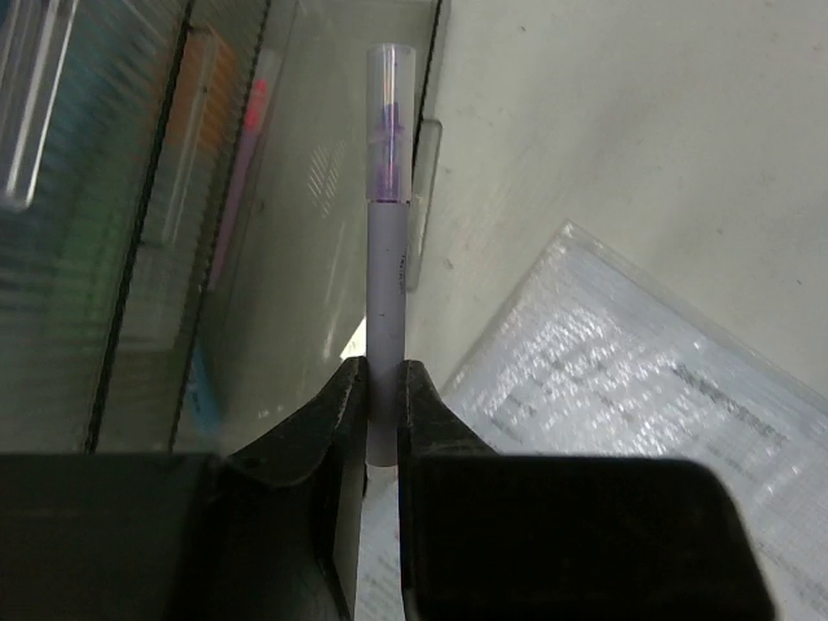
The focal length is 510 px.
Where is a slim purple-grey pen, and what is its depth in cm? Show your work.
Position in the image: (392, 64)
Edge pixels: (387, 466), (391, 44)
Span in the image = sqrt((391 - 387)**2 + (466 - 44)**2) = 422 px
Physical span ~ 10.9 cm
Depth = focal length * physical span / span in the image = 510 * 10.9 / 422 = 13.2 cm
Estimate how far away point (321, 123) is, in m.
0.257
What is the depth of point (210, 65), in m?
0.168
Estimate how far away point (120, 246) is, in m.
0.142
